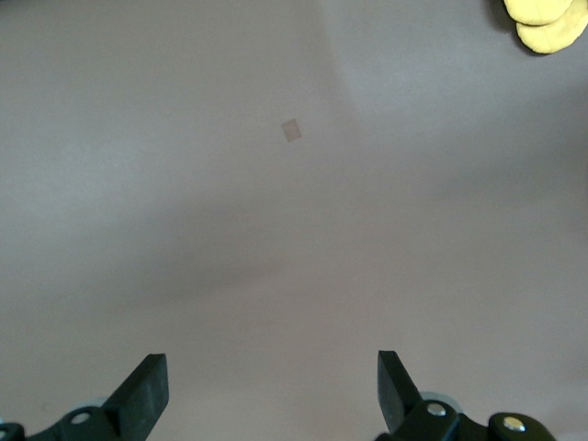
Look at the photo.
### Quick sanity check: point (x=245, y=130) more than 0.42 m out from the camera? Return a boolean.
True

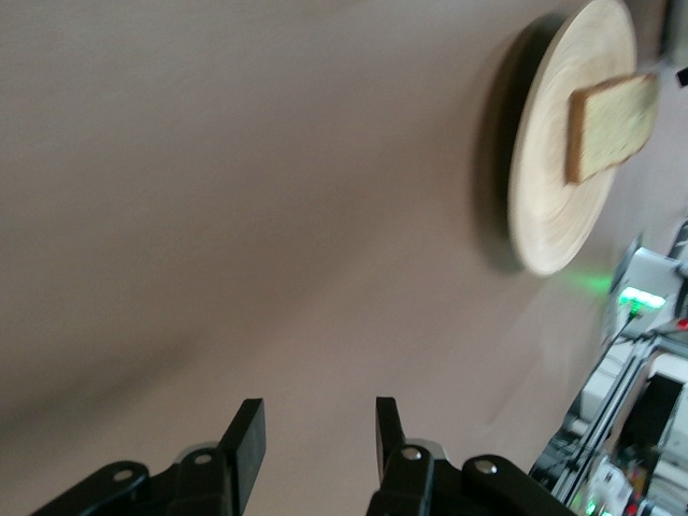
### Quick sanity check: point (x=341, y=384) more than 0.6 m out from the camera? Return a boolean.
False

